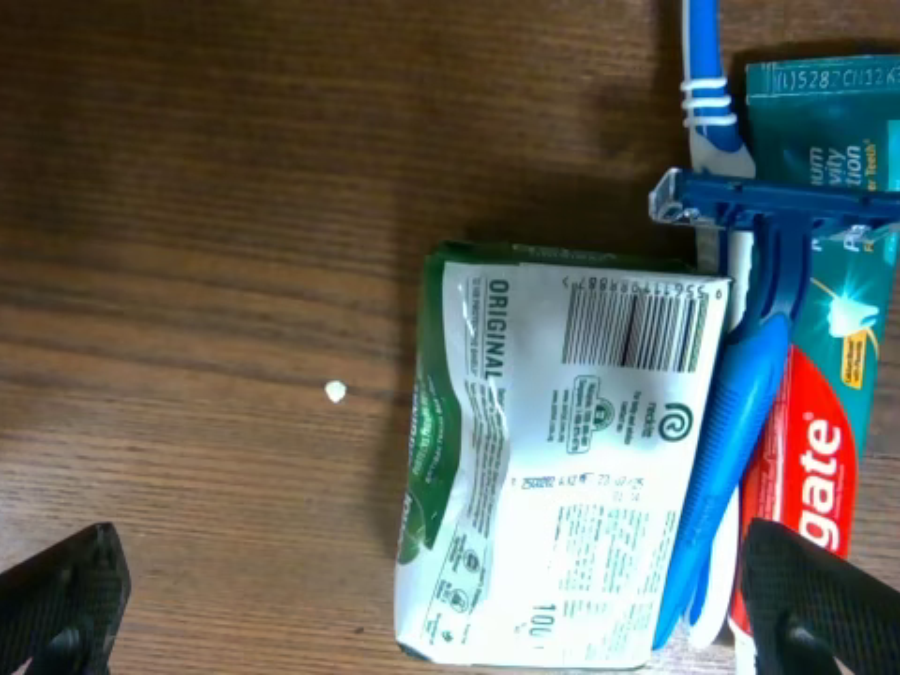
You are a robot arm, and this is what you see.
### Would nudging the blue razor @ 792,214 a little to the left in the camera's view make the gap between the blue razor @ 792,214 and the gripper smaller or larger?
smaller

### If this image loads line by line from the top down, which of the blue razor @ 792,214 or the toothpaste tube @ 839,109 appears on screen first?
the toothpaste tube

### With a gradient filter shading the lower part of the frame, which of the blue razor @ 792,214 or the toothpaste tube @ 839,109 receives heavier shading?
the blue razor

